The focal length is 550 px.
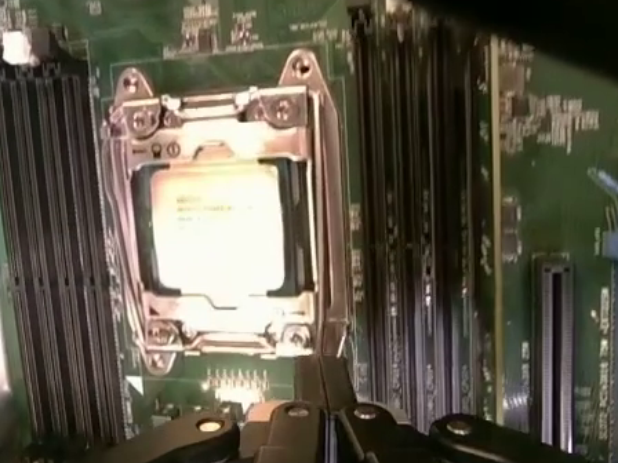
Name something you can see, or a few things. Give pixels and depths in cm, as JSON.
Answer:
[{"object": "cpu", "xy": [214, 230], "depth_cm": 16.6}, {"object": "socket", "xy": [228, 113], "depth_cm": 16.0}]

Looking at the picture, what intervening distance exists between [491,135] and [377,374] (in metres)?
0.078

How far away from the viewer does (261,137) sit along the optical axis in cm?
15.8

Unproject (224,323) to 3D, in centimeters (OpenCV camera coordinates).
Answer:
(-2.7, 2.9, 17.3)

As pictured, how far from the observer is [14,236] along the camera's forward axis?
185 mm

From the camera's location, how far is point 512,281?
160mm

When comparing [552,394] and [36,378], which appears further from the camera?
[36,378]

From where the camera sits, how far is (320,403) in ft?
0.413

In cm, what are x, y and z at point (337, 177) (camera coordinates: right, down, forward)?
(0.8, -1.6, 16.1)

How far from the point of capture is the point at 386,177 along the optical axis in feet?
0.519

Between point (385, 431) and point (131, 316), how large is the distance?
0.349 ft

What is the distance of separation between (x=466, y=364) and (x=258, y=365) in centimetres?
6.4

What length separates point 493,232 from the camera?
0.154 metres

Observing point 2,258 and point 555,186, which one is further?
point 2,258

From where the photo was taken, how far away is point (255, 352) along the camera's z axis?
17.6 cm

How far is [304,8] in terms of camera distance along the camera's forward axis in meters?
0.156

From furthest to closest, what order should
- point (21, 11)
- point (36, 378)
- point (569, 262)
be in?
point (36, 378)
point (21, 11)
point (569, 262)

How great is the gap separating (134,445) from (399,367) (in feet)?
0.299
